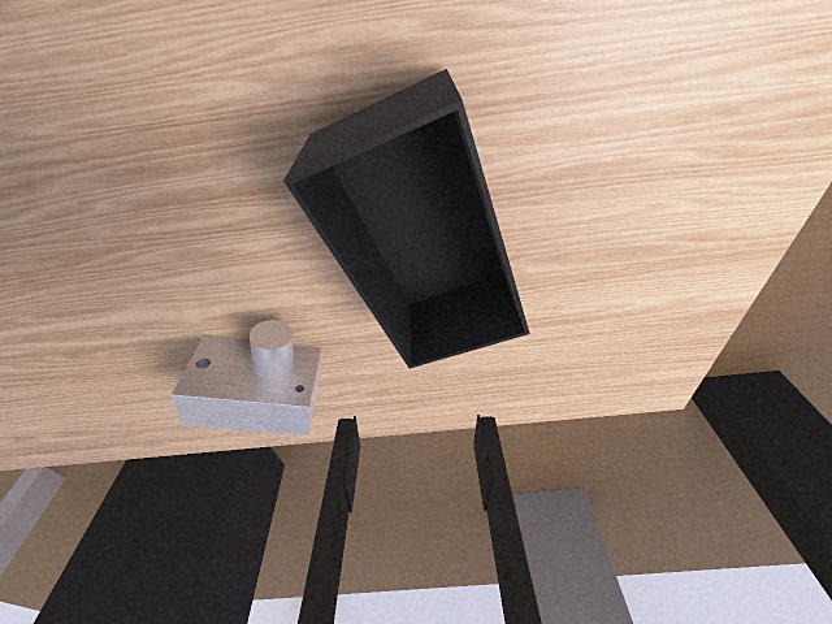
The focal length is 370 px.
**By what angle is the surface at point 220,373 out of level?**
Approximately 90°

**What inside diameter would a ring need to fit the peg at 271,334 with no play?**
Approximately 1.2 in

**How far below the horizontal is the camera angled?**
Approximately 48°

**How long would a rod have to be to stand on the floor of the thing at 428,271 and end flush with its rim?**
Approximately 2.4 in

